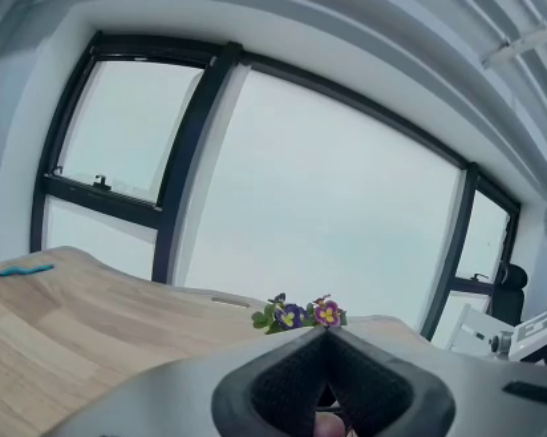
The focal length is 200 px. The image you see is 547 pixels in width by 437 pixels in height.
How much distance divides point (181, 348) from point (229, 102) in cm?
100.4

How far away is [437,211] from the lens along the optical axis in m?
1.03

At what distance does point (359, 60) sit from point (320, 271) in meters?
1.03

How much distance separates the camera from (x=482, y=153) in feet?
2.61

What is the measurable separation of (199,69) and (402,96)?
1015mm

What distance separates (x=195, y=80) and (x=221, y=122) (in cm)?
26.3

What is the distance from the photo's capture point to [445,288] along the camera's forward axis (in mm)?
960

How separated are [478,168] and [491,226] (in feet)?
1.89

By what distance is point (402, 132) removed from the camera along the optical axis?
97.5 cm

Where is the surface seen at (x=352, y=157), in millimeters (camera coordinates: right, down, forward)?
(410, -334, 991)

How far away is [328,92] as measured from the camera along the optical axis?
0.94m

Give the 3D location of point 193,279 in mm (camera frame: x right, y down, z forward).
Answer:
(-411, 299, 983)

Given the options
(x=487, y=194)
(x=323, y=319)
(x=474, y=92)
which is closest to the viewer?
(x=323, y=319)

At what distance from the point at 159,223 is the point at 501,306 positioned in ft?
6.03

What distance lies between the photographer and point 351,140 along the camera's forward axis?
3.237 feet

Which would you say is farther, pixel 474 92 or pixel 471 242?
pixel 471 242

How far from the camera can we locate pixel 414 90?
69.3 centimetres

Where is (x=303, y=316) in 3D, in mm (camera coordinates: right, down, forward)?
(53, 192, 361)

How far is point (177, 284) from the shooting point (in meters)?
0.97

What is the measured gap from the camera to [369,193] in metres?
1.00

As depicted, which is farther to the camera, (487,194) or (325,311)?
(487,194)

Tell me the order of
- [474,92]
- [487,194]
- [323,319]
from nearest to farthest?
[323,319]
[474,92]
[487,194]

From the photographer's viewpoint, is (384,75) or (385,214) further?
(385,214)
